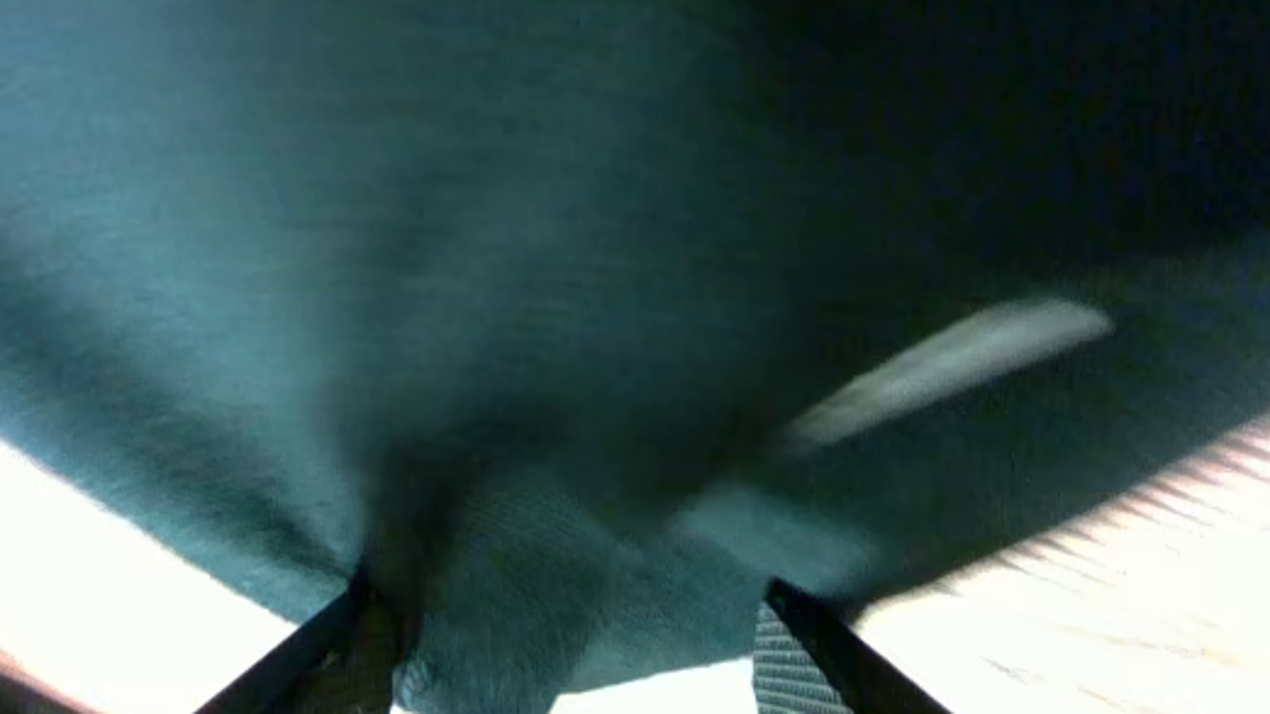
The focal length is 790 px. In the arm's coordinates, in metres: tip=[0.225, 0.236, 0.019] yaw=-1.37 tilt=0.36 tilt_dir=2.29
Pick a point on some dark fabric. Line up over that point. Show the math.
Dark fabric: at (447, 196)
Going straight down, the gripper lands at: (631, 478)
Gap right in the image ≈ -0.026 m
Gap up in the image ≈ 0.041 m
Image right, in the arm's axes = (cos(yaw), sin(yaw)) = (cos(-1.37), sin(-1.37)) = (0.199, -0.980)
Image up, in the arm's axes = (-sin(yaw), cos(yaw)) = (0.980, 0.199)
Move = gap right × image right + gap up × image up = -0.026 × (0.199, -0.980) + 0.041 × (0.980, 0.199) = (0.035, 0.034) m
Goal = tip + move = (0.225, 0.236) + (0.035, 0.034) = (0.260, 0.270) m
Length of the move = √(0.035² + 0.034²) = 0.049 m
Lined up already (within 0.02 m)? 0.049 ≥ 0.02, so no
